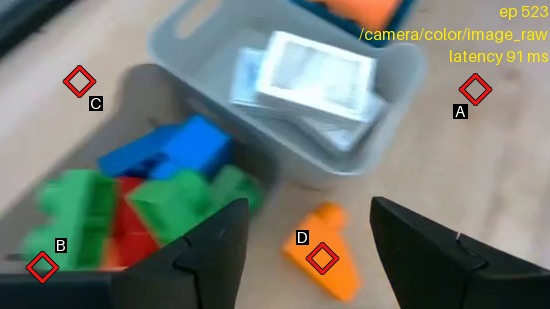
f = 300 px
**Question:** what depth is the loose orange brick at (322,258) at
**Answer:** about 9.0 in

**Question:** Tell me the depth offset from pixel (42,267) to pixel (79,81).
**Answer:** about 4.7 in

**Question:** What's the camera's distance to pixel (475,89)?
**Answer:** about 13.3 in

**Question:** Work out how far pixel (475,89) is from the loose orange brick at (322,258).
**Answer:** about 10.7 in

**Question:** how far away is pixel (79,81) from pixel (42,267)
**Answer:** about 7.7 in

